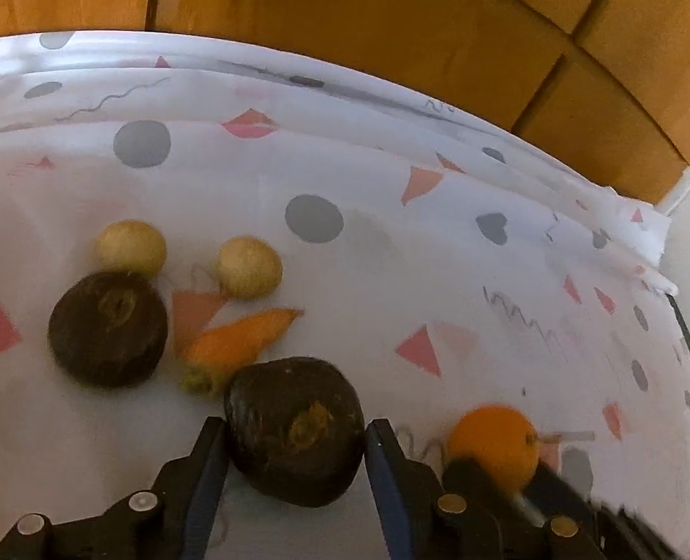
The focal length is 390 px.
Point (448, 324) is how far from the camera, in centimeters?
Its depth is about 19.7 centimetres.
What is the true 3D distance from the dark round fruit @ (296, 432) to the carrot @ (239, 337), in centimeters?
That's roughly 4.5 centimetres.
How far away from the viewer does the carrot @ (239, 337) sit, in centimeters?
I'd estimate 13.0 centimetres.
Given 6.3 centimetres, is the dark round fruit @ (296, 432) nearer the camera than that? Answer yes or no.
no
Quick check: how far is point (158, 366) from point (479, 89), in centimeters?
Looks like 38.9 centimetres.
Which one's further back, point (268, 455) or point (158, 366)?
Point (158, 366) is deeper.
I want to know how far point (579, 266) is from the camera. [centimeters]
Maybe 30.8 centimetres.
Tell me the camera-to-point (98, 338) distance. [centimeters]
Around 10.1 centimetres.
